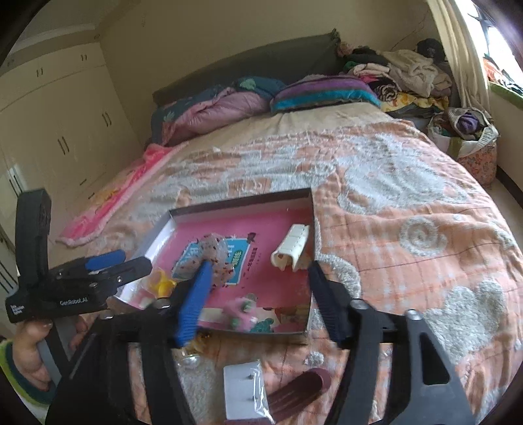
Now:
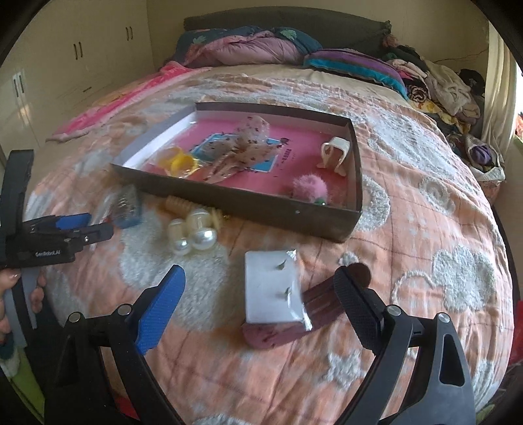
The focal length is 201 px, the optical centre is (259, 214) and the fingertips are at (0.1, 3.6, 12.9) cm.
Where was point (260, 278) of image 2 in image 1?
[234, 387]
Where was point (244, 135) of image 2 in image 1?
[206, 255]
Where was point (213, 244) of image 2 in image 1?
[199, 363]
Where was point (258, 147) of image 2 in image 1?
[219, 265]
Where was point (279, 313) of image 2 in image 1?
[249, 413]
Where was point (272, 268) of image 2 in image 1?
[243, 378]
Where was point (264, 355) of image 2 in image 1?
out of view
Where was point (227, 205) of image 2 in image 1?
[203, 331]
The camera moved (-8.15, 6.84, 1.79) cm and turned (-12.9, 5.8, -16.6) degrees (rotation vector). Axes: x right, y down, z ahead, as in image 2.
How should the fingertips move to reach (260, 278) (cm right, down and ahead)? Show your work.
In image 1: (234, 387)
Lens distortion: too large to triangulate
Estimated depth ≈ 14.8 cm
Right of the camera ≈ 0.0 cm
Down from the camera ≈ 4.9 cm
Offset = (right, down, depth) - fingertips = (0.0, 4.9, 14.8) - (0.1, 3.6, 12.9) = (-0.1, 1.3, 1.9) cm
Would closing now pinch that exact spot? maybe
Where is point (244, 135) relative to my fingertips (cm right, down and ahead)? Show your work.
In image 1: (206, 255)
Lens distortion: small
Without the rotation = (206, 255) rotated by (12.9, -5.8, 16.6) degrees = (181, 190)
Shift in x = 181 - 244 = -63 px
Pixels from centre = 181 - 259 = -78 px
Depth = (focal length · move right - pixels from centre · move ahead) / shift = (201 · (-8.15) - (-78) · 1.79) / (-63) = (-1638.15 - (-139.62)) / (-63) = -1498.53 / (-63) = 23.8 cm
Right of the camera ≈ -2.0 cm
Down from the camera ≈ -9.9 cm
Offset = (right, down, depth) - fingertips = (-2.0, -9.9, 23.8) - (0.1, 3.6, 12.9) = (-2.1, -13.5, 10.9) cm
Would closing now pinch that exact spot? no
